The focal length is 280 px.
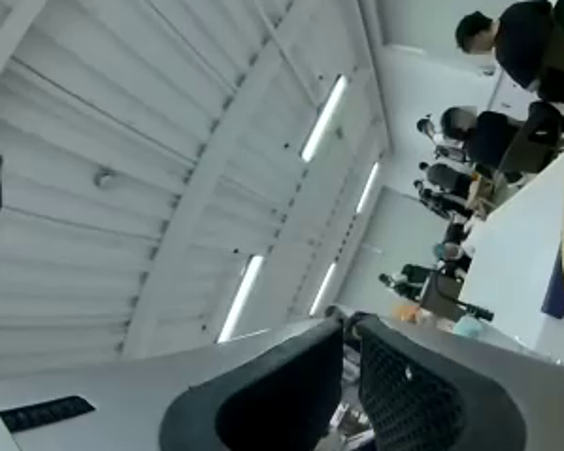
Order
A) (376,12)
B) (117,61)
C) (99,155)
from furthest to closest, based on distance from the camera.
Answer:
(376,12)
(99,155)
(117,61)

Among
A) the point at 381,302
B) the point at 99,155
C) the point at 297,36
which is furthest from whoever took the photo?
the point at 381,302

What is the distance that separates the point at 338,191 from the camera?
4.01 m

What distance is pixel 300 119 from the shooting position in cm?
322.6

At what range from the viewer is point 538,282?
695 mm

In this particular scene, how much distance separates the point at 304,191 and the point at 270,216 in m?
0.63

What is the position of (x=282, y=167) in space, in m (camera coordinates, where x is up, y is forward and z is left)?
(0.682, 3.320, 0.009)

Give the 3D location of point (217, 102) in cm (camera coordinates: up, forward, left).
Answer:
(96.6, 217.9, 54.2)

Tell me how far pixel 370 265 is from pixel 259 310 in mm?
1691

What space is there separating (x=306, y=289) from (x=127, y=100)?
11.128ft

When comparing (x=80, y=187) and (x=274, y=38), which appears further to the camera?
(x=274, y=38)

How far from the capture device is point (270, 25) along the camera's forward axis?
75.71 inches

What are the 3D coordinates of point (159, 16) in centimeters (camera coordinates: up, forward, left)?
(123.5, 145.4, 81.2)

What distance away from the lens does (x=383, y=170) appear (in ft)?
12.86

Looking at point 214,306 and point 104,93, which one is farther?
point 214,306

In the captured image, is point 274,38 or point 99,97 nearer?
point 99,97

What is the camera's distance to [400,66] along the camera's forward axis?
3317 millimetres

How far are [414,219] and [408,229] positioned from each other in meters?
0.16

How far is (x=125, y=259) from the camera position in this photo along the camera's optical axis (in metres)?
2.11

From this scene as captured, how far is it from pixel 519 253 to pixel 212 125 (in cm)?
223.9

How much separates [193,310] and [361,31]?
385.2 cm

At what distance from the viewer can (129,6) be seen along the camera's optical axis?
50.75 inches

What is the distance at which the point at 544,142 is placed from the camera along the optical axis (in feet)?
3.87
